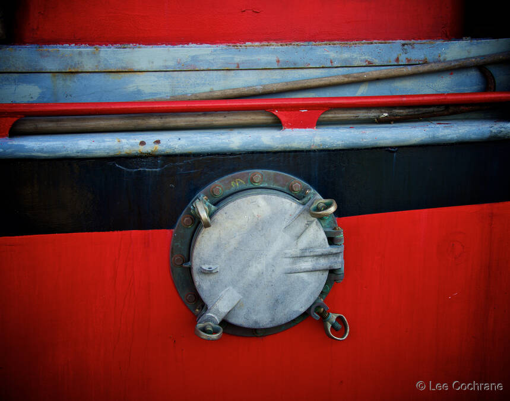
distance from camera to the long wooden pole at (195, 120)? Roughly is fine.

89 cm

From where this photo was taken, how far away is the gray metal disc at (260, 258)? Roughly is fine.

84 cm

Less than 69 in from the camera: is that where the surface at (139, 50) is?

Yes

